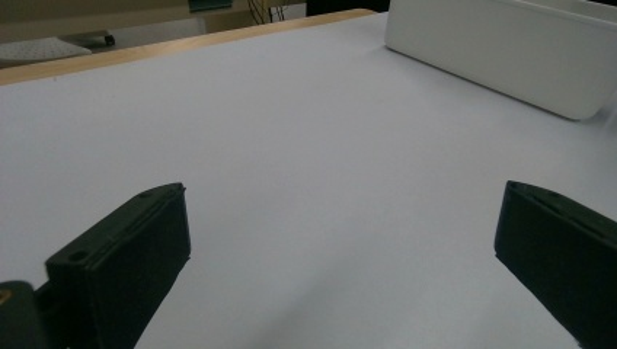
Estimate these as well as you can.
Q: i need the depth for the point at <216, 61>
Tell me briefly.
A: That's 36.7 cm.
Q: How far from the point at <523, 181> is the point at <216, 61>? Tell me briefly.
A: I'd say 33.2 cm.
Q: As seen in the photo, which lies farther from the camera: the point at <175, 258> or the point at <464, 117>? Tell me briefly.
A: The point at <464, 117>, by depth.
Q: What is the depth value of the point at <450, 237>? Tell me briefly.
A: Roughly 19.8 cm from the viewpoint.
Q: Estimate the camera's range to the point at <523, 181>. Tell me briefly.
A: The point at <523, 181> sits about 24.9 cm away.
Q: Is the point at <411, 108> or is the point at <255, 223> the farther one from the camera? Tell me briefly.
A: The point at <411, 108> is further away.
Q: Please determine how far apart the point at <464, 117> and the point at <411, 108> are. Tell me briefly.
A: My estimate is 5.5 cm.
